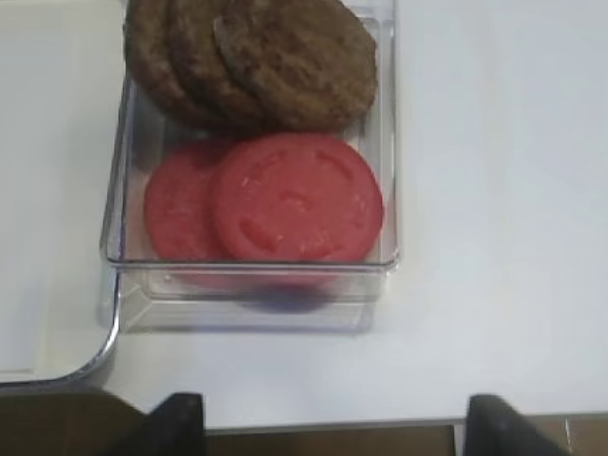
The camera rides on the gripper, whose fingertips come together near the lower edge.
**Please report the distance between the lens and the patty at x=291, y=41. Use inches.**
13.8 inches, roughly.

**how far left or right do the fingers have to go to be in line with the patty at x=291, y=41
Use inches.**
Approximately 0.8 inches left.

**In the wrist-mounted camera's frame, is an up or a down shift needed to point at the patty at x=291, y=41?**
Up, in its own frame.

